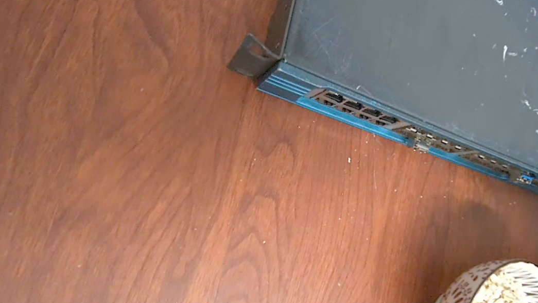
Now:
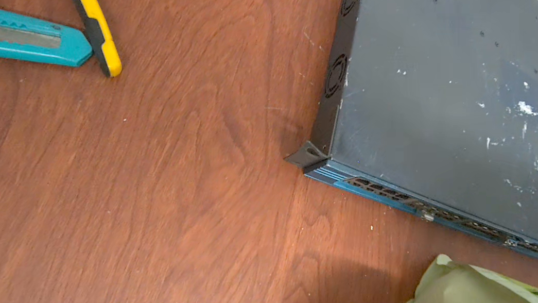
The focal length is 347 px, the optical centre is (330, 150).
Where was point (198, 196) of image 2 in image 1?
[101, 112]
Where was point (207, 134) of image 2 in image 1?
[111, 26]
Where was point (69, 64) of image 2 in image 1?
out of view
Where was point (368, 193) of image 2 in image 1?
[344, 115]
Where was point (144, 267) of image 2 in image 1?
[21, 208]
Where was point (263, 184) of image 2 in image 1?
[198, 100]
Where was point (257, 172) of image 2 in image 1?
[188, 83]
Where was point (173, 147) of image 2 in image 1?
[56, 42]
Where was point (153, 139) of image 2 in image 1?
[23, 29]
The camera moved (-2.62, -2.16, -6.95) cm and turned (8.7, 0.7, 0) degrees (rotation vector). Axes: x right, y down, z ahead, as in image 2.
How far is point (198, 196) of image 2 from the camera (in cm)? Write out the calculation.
In image 1: (101, 112)
Lens distortion: small
With the camera's turn undone = (101, 112) rotated by (-8.7, -0.7, 0) degrees = (96, 165)
Shift in x = 96 − 198 = -102 px
Pixels from centre = 96 − 330 = -234 px
Depth = (focal length × move right − pixels from centre × move ahead) / shift = (347 × (-2.62) − (-234) × (-6.95)) / (-102) = (-909.14 − 1626.3) / (-102) = -2535.44 / (-102) = 24.9 cm
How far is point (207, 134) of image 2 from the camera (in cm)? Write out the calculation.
In image 1: (111, 26)
Lens distortion: small, but non-square pixels can throw off triangulation
Estimated depth ≈ 25.7 cm
